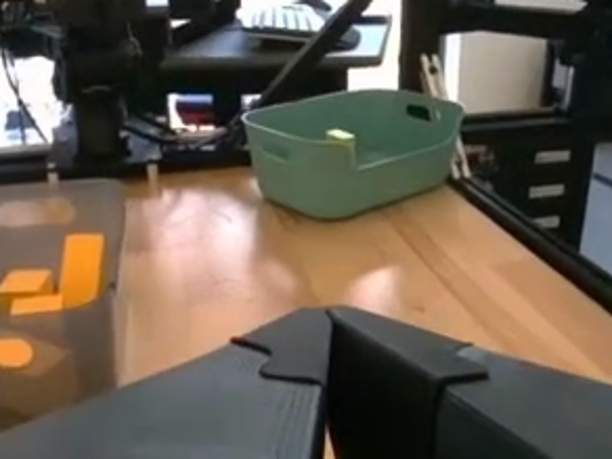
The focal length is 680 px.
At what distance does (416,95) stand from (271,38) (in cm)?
51.2

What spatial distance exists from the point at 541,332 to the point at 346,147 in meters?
0.234

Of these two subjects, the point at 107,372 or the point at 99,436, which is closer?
the point at 99,436

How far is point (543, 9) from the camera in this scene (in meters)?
0.869

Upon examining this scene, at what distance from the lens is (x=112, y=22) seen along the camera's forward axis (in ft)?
1.798

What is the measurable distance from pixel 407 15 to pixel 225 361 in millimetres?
750

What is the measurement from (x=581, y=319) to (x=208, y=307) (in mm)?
251

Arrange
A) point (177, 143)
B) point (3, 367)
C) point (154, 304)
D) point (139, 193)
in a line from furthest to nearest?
1. point (177, 143)
2. point (139, 193)
3. point (154, 304)
4. point (3, 367)

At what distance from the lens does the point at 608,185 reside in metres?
2.966

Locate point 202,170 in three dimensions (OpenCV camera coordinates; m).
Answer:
(-0.120, -0.068, 0.774)

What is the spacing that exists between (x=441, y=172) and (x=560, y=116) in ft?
0.882

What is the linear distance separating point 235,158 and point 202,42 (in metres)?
0.486

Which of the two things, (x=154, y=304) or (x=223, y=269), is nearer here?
(x=154, y=304)

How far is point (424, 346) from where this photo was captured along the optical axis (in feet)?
0.247

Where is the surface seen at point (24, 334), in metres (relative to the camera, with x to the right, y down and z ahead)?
(-0.136, 0.050, 0.319)

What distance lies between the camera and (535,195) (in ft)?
2.801

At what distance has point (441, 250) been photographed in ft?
1.835

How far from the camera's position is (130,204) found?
2.219 feet

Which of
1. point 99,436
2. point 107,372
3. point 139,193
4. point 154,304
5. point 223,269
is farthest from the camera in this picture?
point 139,193

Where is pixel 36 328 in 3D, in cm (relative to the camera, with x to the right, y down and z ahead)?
(-13.0, 4.7, 32.0)

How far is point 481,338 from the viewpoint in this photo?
438mm

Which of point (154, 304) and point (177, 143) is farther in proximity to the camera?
point (177, 143)

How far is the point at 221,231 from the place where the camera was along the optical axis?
0.608 m
